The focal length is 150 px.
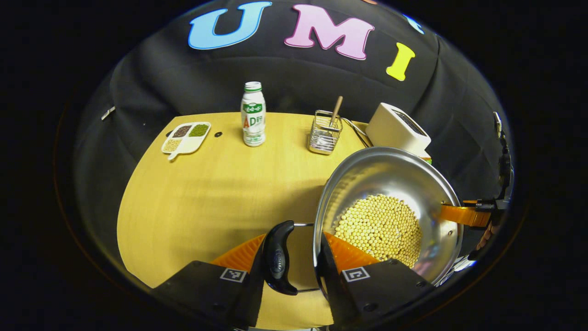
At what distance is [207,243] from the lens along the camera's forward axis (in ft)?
0.722

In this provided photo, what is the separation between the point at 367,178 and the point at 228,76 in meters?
0.621

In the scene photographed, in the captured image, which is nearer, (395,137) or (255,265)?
(255,265)

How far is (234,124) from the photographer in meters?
0.484

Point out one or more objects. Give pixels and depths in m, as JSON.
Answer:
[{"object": "pot", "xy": [390, 184], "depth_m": 0.217}]

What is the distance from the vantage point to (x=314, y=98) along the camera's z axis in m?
0.596

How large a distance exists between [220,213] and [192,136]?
1.002 feet

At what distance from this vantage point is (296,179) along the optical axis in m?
0.359

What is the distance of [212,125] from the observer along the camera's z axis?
18.44 inches

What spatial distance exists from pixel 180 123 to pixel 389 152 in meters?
0.703

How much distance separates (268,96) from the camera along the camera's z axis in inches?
22.10

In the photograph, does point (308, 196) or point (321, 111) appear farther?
point (321, 111)

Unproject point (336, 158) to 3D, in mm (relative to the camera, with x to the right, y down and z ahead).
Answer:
(130, -34, 425)

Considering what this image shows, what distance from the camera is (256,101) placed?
1.002 feet

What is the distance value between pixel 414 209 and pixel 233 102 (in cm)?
73.0

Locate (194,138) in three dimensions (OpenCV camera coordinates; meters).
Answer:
(-0.314, -0.108, 0.382)

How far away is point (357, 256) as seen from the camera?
0.081 metres

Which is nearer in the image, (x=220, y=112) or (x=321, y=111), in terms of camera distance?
(x=321, y=111)
